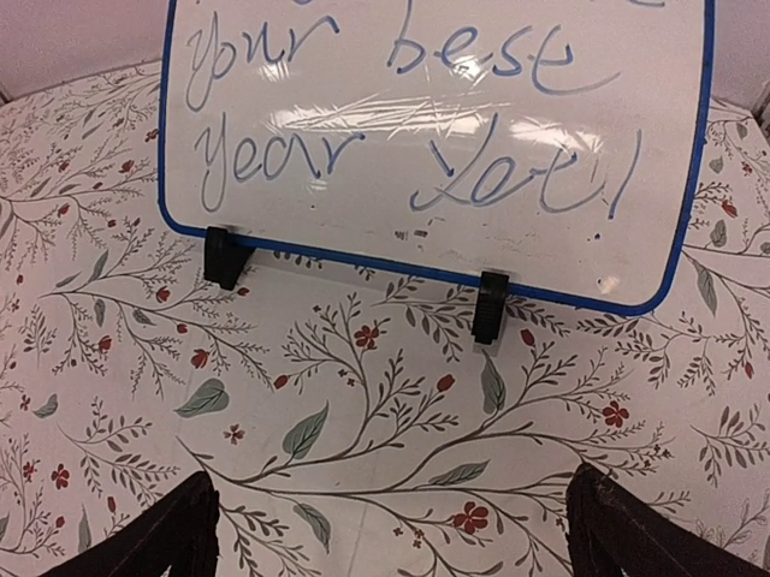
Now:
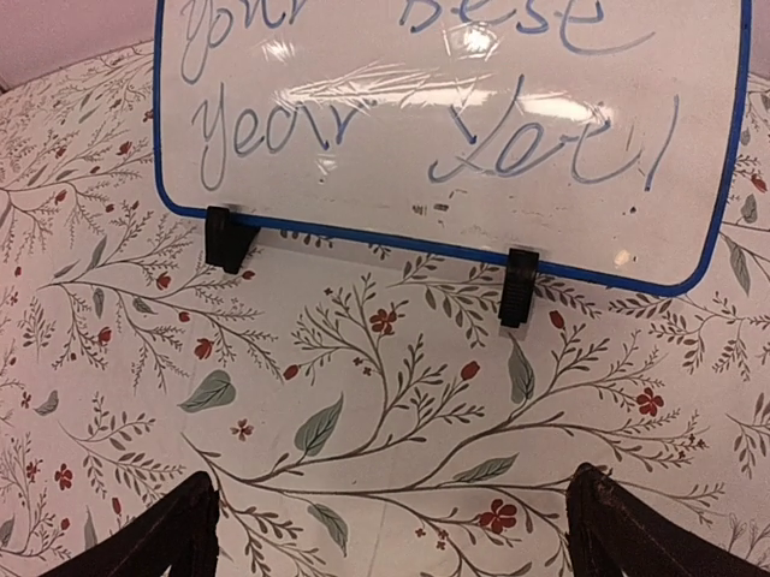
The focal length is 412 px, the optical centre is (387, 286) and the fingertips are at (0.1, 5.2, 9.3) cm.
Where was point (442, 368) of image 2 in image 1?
[419, 380]
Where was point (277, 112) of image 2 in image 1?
[274, 142]
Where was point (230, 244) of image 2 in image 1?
[227, 263]
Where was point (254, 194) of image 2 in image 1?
[251, 216]
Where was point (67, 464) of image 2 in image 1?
[65, 464]
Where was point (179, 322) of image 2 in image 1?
[177, 333]
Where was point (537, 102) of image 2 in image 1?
[509, 138]
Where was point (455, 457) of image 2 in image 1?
[431, 462]
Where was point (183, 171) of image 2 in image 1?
[185, 193]
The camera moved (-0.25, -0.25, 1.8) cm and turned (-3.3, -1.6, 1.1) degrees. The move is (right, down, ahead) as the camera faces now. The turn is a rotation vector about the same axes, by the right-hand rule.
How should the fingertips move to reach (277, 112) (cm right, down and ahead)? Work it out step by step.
In image 1: (274, 142)
Lens distortion: too large to triangulate
Depth by eye ≈ 17.9 cm
Right of the camera ≈ -5.2 cm
Down from the camera ≈ -8.3 cm
Offset = (right, down, depth) − fingertips = (-5.2, -8.3, 17.9) − (0.1, 5.2, 9.3) = (-5.3, -13.5, 8.6) cm
Is that point where the fingertips would close? no
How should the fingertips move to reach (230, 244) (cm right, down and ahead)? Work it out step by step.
In image 1: (227, 263)
Lens distortion: small
With the camera's turn undone = (227, 263) rotated by (3.3, 1.6, -1.1) degrees = (239, 242)
Shift in x = 239 − 230 = 9 px, too small to triangulate
Depth by eye ≈ 20.4 cm
Right of the camera ≈ -8.2 cm
Down from the camera ≈ -2.2 cm
Offset = (right, down, depth) − fingertips = (-8.2, -2.2, 20.4) − (0.1, 5.2, 9.3) = (-8.3, -7.4, 11.1) cm
Is that point where the fingertips would close? no
